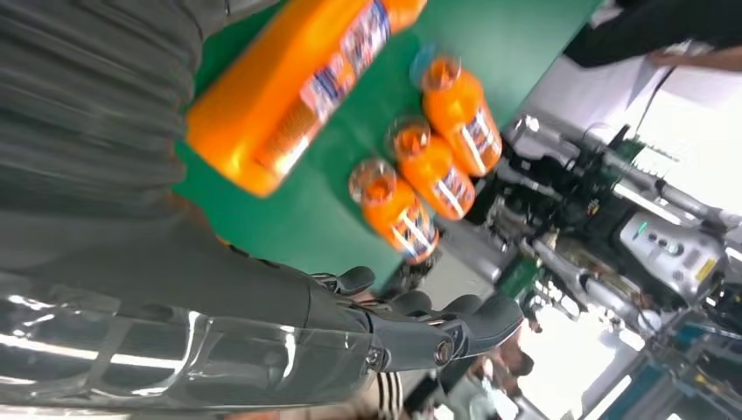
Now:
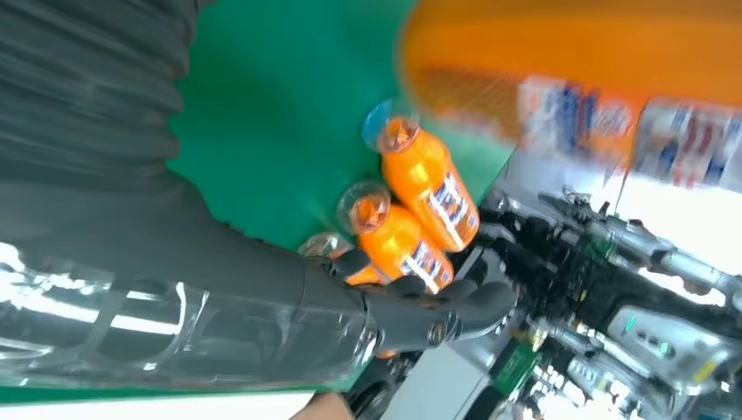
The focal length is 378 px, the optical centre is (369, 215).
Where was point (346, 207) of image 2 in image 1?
[392, 136]
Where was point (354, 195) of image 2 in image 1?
[399, 126]
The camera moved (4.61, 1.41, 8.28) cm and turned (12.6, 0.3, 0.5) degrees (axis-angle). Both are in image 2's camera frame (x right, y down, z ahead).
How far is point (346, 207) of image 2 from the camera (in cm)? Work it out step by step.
Same point in image 1: (392, 136)
Lens distortion: small
Corrected for the turn = (392, 136) rotated by (-12.6, -0.3, -0.5) degrees = (389, 220)
Parallax in x = 389 − 346 = 43 px
Pixels from centre = 389 − 369 = 20 px
Depth = (focal length × move right − pixels from centre × move ahead) ÷ parallax = (378 × 4.61 − 20 × 8.28) ÷ 43 = (1742.58 − 165.6) ÷ 43 = 1576.98 ÷ 43 = 36.7 cm
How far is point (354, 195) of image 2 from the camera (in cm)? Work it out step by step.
Same point in image 1: (399, 126)
Lens distortion: small
Corrected for the turn = (399, 126) rotated by (-12.6, -0.3, -0.5) degrees = (396, 210)
Parallax in x = 396 − 354 = 42 px
Pixels from centre = 396 − 369 = 27 px
Depth = (focal length × move right − pixels from centre × move ahead) ÷ parallax = (378 × 4.61 − 27 × 8.28) ÷ 42 = (1742.58 − 223.56) ÷ 42 = 1519.02 ÷ 42 = 36.2 cm
